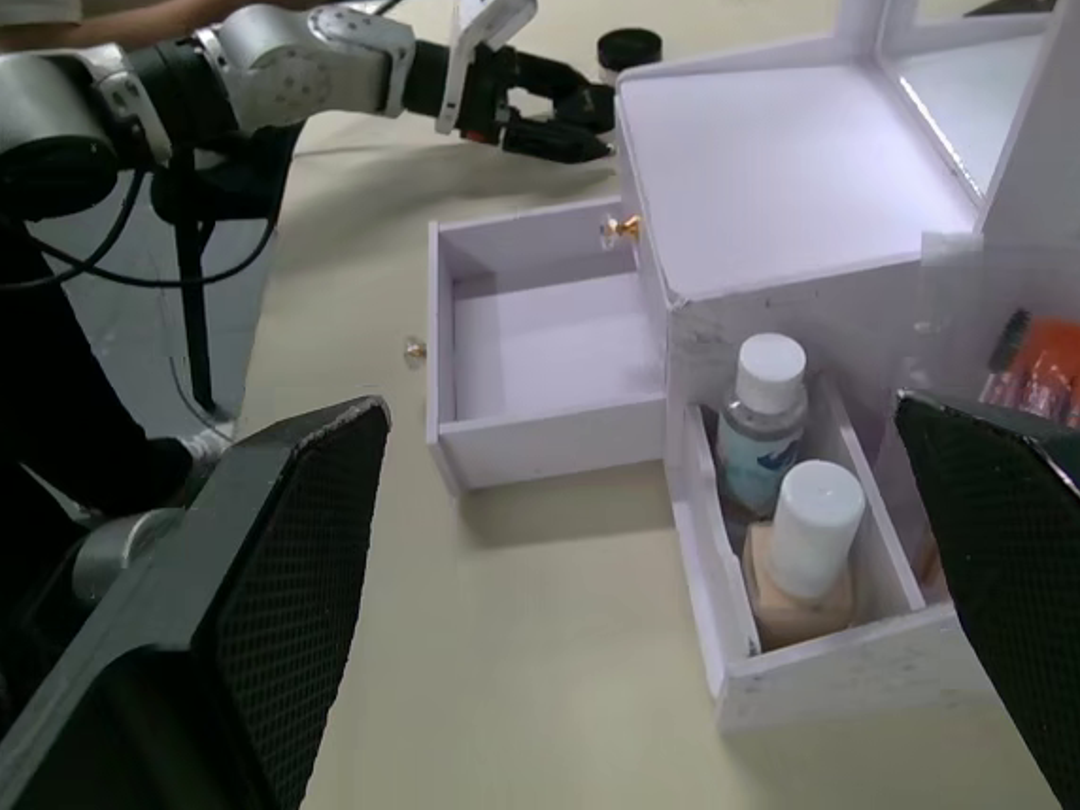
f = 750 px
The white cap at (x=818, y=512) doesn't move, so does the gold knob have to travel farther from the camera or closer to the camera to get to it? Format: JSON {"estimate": "closer"}
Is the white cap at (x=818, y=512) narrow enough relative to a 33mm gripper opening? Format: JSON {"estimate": true}
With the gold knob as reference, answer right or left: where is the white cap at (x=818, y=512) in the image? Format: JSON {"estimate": "right"}
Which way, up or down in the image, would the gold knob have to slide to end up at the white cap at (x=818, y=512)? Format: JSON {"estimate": "down"}
